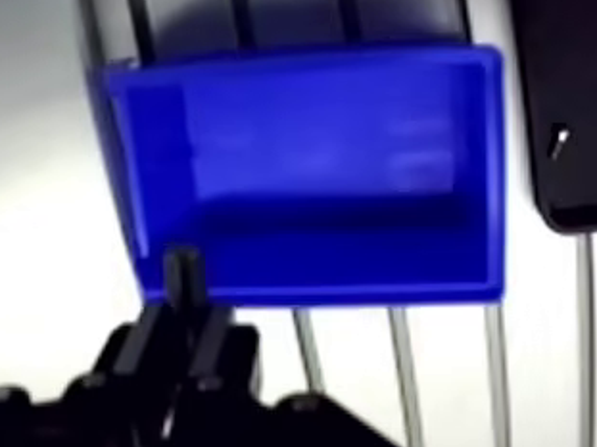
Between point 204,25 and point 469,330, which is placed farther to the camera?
point 469,330

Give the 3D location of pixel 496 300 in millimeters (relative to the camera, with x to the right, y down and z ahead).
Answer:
(80, 31, 289)

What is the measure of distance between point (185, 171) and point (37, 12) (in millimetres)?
111

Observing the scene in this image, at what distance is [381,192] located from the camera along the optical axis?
1.164ft

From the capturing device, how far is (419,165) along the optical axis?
349 millimetres

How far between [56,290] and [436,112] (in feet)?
0.73

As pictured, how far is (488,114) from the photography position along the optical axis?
10.64 inches

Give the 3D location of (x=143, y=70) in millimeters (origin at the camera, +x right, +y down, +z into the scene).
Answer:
(-63, -62, 289)

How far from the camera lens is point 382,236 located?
34.3 cm

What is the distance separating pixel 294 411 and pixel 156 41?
262mm

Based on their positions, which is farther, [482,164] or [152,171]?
[152,171]

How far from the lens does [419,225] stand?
0.35 meters

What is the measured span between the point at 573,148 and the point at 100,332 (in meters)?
0.27

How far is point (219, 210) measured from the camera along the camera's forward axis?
1.206 ft

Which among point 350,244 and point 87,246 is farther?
point 87,246

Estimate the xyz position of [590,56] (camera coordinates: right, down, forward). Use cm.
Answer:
(13.5, -7.9, 31.8)

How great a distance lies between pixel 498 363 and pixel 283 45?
203 millimetres

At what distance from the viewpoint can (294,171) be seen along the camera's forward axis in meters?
0.36

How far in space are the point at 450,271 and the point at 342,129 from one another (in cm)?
8.9

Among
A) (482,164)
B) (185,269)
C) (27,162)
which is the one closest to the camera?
(185,269)

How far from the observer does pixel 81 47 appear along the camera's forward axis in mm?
343

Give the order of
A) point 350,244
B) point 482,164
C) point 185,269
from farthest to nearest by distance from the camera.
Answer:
point 350,244 → point 482,164 → point 185,269

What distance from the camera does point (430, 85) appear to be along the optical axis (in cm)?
33.6
